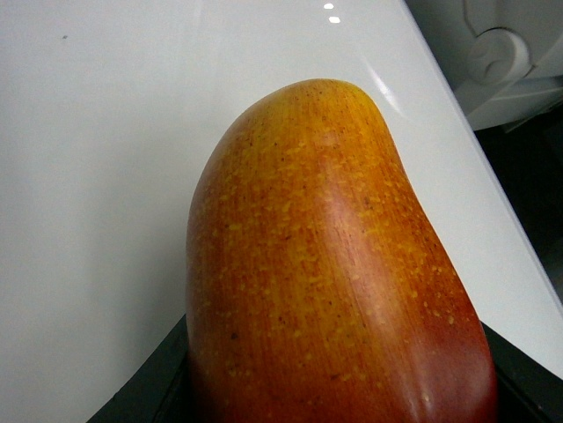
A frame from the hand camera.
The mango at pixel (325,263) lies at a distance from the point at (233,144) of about 3.2 centimetres.
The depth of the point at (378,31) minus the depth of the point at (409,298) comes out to 14.6 centimetres.
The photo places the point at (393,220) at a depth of 6.5 centimetres.
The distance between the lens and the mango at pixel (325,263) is 5.9 centimetres.
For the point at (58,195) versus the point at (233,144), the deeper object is the point at (58,195).
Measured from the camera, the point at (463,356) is 6.4 centimetres away.
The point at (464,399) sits 6.1 centimetres from the camera.
